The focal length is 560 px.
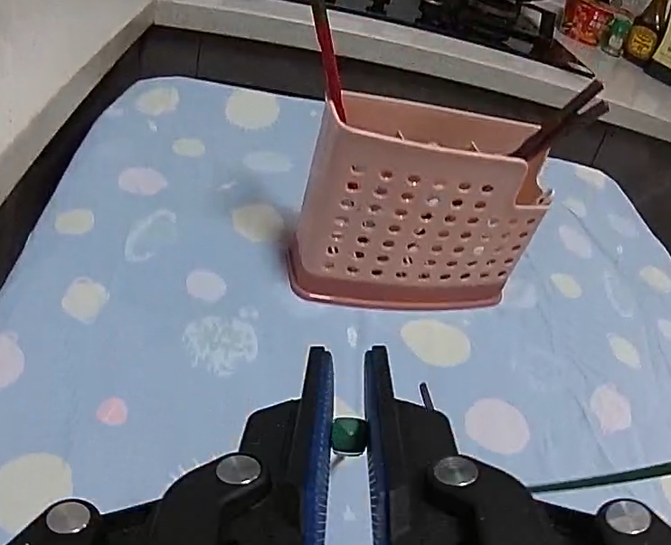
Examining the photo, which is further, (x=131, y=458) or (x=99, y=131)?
(x=99, y=131)

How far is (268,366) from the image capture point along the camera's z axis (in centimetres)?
36.3

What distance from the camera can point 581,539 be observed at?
6.7cm

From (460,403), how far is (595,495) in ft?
0.394

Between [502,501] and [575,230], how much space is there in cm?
57.8

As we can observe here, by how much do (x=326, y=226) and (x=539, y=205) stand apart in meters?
0.164

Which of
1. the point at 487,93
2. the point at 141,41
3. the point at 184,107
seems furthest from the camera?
the point at 487,93

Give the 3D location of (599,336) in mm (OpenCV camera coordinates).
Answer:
(238, 63, 464)

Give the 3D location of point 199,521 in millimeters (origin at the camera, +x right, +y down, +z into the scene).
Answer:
(-18, 33, 67)

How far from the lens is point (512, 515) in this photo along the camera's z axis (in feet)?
0.219

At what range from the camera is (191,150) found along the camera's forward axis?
53.1 centimetres

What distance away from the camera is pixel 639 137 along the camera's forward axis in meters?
0.902

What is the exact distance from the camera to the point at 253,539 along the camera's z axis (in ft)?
0.231

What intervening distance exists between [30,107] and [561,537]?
0.500 meters

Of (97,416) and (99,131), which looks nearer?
(97,416)

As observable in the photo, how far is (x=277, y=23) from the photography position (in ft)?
2.460

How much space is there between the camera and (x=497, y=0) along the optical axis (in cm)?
100.6

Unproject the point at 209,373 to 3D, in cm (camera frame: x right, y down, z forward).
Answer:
(-8.0, 6.6, 34.7)

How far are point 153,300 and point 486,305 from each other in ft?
0.881

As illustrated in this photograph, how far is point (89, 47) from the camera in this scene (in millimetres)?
539

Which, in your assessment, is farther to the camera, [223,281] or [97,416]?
[223,281]

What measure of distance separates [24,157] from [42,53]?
175 mm

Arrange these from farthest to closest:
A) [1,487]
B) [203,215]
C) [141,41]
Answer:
[141,41] > [203,215] > [1,487]
